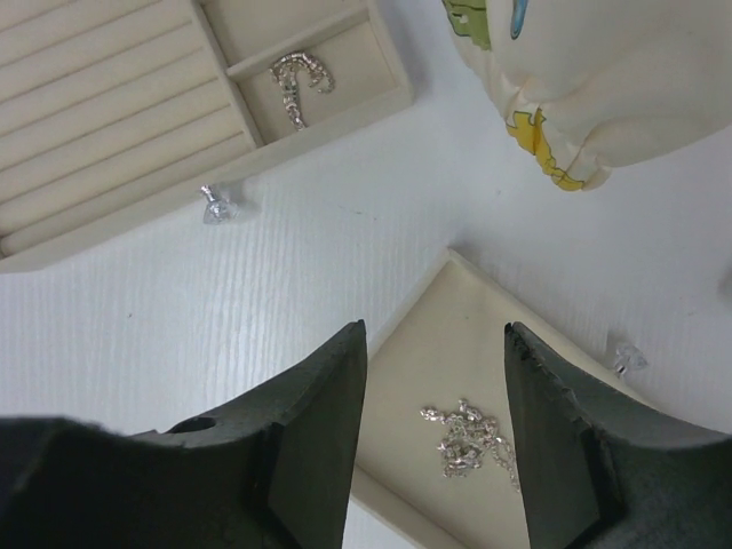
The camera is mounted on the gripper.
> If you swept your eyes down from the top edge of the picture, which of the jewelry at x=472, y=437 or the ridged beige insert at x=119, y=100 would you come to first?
The ridged beige insert.
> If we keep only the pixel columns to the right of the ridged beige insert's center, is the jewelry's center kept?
Yes.
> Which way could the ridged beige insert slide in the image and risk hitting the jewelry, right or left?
Right.
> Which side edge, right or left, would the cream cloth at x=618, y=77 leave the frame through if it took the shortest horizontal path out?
Right.
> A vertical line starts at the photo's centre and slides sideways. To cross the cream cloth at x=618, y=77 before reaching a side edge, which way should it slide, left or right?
Right.
